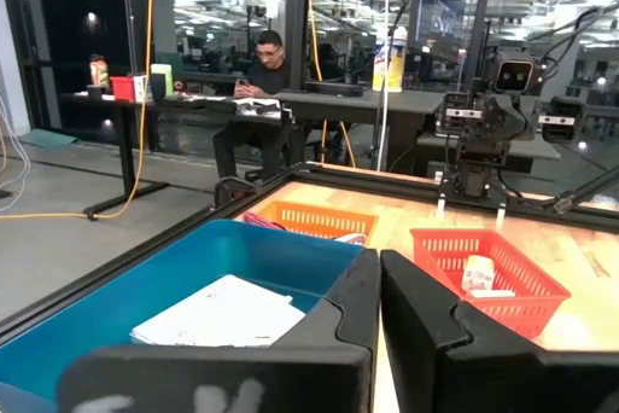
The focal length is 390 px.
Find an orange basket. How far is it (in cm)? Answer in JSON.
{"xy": [523, 310], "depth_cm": 36.4}
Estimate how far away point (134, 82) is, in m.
2.227
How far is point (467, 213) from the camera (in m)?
0.723
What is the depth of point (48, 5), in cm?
371.5
